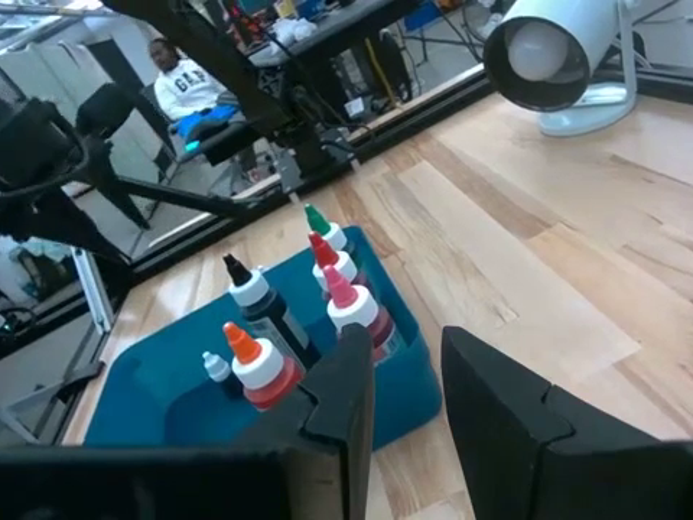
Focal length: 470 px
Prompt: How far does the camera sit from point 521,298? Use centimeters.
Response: 34.7 centimeters or so.

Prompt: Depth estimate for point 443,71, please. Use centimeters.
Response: Estimated at 332.7 centimeters.

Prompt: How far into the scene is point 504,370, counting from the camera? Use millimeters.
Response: Around 80 millimeters.

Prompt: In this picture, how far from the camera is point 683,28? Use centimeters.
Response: It's 269.3 centimeters away.

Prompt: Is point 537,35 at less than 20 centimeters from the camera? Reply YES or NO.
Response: NO.

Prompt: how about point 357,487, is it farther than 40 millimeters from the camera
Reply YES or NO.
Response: YES.

